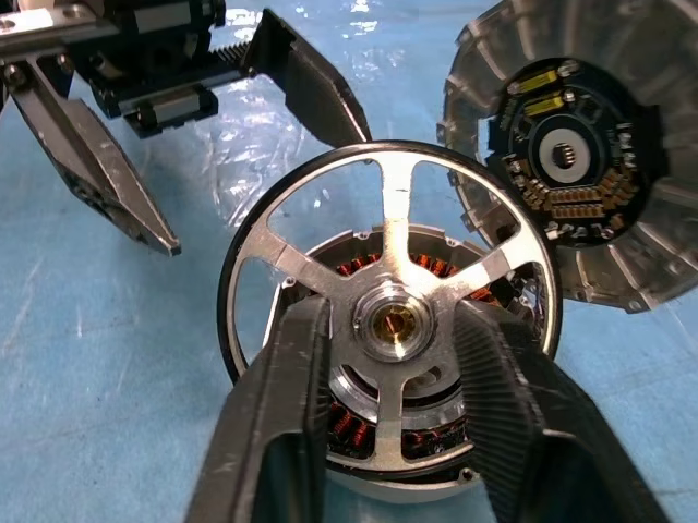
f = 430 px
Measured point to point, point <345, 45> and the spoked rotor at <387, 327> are 31.3 cm apart.
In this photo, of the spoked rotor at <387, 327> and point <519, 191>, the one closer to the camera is the spoked rotor at <387, 327>.
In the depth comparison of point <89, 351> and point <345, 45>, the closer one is point <89, 351>.
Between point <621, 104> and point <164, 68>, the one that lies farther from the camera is point <164, 68>.
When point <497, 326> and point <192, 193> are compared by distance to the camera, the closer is point <497, 326>.
